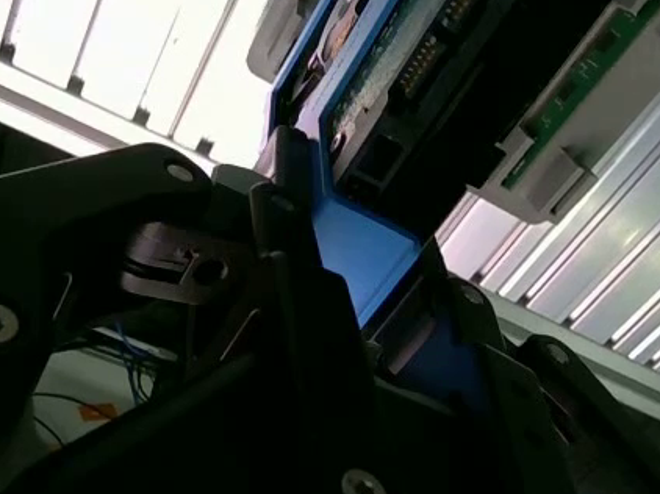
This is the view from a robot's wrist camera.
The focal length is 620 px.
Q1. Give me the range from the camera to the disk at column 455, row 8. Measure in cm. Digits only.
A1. 11.5

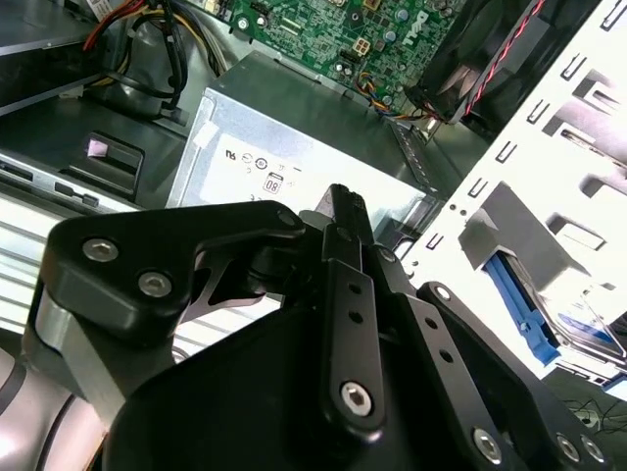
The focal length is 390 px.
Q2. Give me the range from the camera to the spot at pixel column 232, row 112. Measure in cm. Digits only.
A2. 19.8

